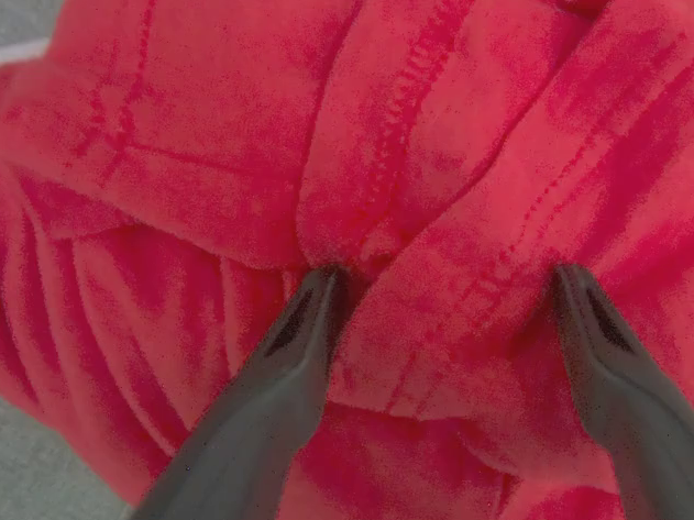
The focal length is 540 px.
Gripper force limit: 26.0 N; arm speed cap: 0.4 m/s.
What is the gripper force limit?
The gripper force limit is 26.0 N.
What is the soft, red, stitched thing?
A piece of fabric, likely clothing
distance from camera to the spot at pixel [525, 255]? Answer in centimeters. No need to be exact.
11 cm
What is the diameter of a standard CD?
12 cm
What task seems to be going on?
Grasping or handling cloth
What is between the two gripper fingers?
Part of the red fabric
